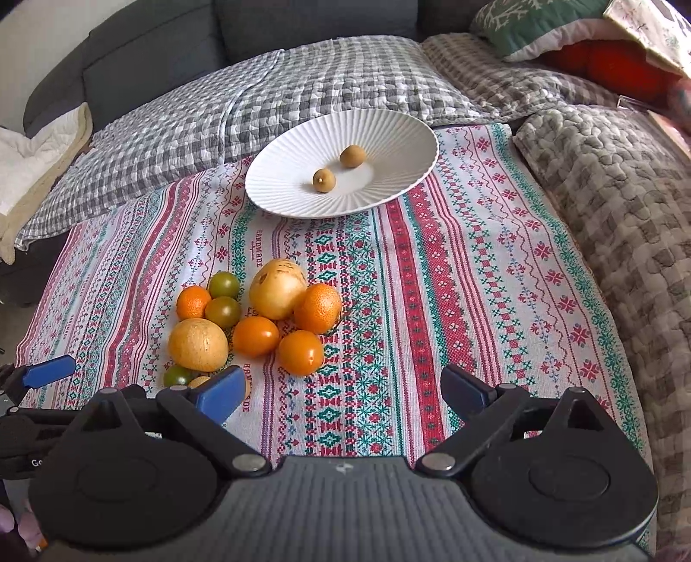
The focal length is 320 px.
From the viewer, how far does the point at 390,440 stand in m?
0.189

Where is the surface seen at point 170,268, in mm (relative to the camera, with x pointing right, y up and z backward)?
(-194, 29, -325)

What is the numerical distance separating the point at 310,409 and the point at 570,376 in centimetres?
18.8

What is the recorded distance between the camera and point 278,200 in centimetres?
30.9

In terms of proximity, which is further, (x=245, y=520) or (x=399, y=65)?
(x=399, y=65)

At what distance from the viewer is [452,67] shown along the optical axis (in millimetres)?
476

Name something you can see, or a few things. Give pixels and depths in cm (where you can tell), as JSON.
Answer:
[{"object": "quilted blanket", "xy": [613, 185]}, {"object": "white ribbed plate", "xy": [388, 138], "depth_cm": 34.5}]

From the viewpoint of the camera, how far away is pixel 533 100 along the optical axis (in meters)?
0.300

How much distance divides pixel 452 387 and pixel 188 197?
423 millimetres

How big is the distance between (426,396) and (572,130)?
0.320 m

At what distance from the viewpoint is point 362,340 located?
0.237 m

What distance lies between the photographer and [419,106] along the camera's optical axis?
353mm

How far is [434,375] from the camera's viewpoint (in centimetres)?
21.1

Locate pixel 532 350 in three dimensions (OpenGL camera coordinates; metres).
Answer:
(0.135, -0.041, -0.198)

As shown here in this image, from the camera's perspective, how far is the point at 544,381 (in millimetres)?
185

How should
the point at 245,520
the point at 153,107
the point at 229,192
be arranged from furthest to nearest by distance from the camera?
the point at 153,107, the point at 229,192, the point at 245,520

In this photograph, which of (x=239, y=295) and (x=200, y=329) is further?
(x=239, y=295)

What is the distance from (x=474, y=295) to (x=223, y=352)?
0.656 feet
